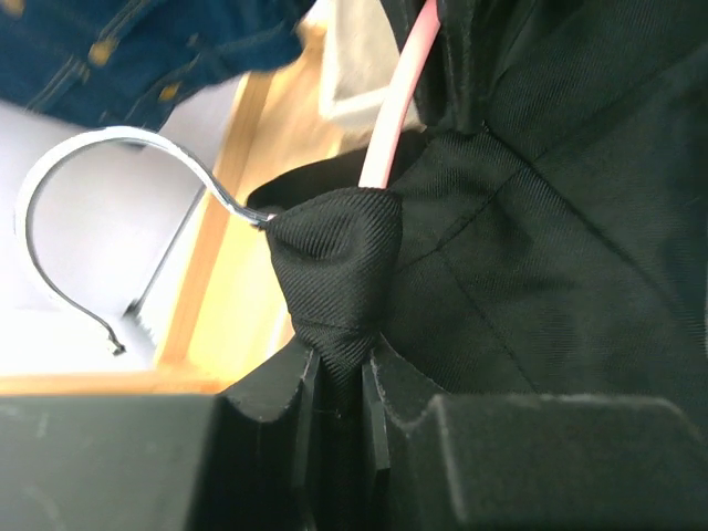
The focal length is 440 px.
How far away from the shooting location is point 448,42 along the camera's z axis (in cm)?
12.5

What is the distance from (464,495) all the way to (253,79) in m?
0.749

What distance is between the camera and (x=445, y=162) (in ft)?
0.525

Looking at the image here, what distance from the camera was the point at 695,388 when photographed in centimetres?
11.8

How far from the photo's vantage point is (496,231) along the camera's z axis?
149mm

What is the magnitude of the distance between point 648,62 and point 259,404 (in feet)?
0.493

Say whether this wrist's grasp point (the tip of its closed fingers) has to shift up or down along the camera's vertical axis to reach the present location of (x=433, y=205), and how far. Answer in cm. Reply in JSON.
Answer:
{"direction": "up", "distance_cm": 4.2}

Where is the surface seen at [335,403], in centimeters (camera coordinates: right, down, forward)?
(-0.2, 3.1, 10.1)

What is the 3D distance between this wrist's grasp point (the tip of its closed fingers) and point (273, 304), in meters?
0.498

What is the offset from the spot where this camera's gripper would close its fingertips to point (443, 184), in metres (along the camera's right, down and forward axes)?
(0.037, -0.049, 0.010)

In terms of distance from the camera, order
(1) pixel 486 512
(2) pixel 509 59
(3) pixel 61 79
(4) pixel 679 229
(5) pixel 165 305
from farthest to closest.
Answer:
(5) pixel 165 305 → (3) pixel 61 79 → (2) pixel 509 59 → (4) pixel 679 229 → (1) pixel 486 512

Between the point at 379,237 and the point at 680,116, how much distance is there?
10.2 centimetres

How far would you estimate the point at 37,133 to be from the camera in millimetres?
601

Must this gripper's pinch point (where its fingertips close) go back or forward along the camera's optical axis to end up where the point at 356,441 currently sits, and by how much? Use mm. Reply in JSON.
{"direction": "back", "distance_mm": 51}

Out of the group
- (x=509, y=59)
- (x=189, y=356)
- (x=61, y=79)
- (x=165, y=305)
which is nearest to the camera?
(x=509, y=59)

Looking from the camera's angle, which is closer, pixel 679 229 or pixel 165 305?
pixel 679 229

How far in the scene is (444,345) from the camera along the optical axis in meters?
0.146

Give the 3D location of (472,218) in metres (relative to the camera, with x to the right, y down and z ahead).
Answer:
(0.045, -0.018, 0.154)

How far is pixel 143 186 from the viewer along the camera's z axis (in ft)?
2.429

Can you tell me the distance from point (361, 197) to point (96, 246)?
2.532 ft

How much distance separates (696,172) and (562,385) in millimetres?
72

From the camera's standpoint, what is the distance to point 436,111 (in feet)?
0.509

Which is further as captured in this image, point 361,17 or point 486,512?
point 361,17

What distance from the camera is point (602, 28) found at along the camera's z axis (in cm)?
13.6

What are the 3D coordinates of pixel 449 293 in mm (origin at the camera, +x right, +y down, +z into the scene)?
(36, 8, 151)
